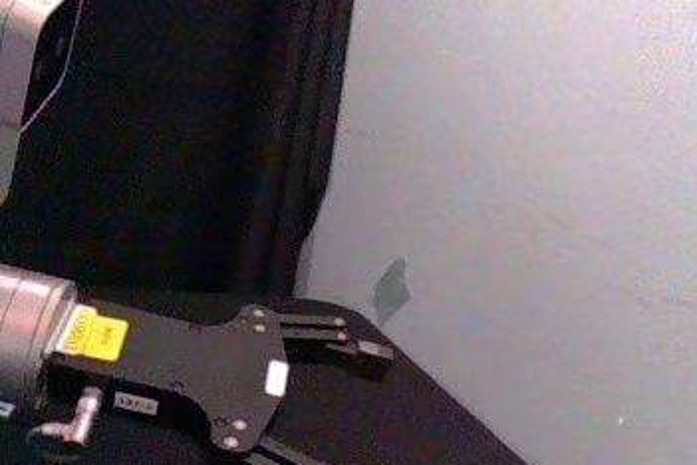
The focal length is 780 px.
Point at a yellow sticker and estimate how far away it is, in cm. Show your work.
Location: (96, 334)
Opposite edges: (68, 328), (121, 345)
Span in pixels = sqrt((121 - 68)^2 + (345 - 328)^2) = 56 px
Physical span ≈ 2.3 cm
Distance from the camera = focal length * physical span / span in pixels = 780 * 2.3 / 56 = 32.0 cm
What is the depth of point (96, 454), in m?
0.49
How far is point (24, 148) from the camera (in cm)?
82.0
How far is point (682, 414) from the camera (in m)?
0.50
